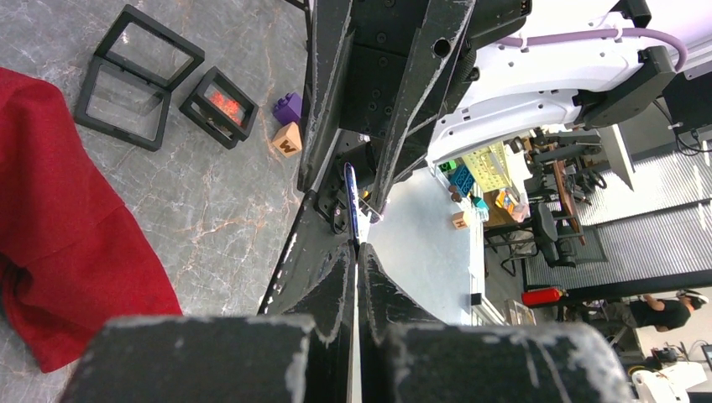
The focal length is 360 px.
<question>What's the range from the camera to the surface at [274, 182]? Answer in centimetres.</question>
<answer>46.2 centimetres.</answer>
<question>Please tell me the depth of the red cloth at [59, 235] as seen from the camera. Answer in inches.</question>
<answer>8.4 inches.</answer>
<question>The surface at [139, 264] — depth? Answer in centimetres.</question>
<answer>25.7 centimetres.</answer>
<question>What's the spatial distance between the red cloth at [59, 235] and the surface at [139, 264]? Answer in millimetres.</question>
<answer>54 millimetres.</answer>
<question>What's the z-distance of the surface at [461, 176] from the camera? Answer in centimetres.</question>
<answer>95.8 centimetres.</answer>
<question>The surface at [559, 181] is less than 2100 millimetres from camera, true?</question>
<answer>No.</answer>
